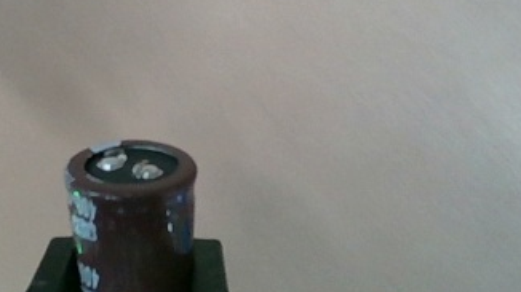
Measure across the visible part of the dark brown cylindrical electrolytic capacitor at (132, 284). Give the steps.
Physical size ≈ 2.4 cm
Edges: (82, 284), (190, 284)
Size in pixels = 190 − 82 = 108 px
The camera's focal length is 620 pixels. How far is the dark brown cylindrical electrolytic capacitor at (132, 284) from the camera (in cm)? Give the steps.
Depth = focal length × physical size ÷ size in pixels = 620 × 2.4 ÷ 108 = 13.8 cm
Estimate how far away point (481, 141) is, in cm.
23.5
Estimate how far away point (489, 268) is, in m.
0.246
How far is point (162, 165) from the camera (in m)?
0.141
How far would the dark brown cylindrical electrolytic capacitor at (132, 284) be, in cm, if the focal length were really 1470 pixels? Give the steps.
Depth = focal length × physical size ÷ size in pixels = 1470 × 2.4 ÷ 108 = 32.7 cm
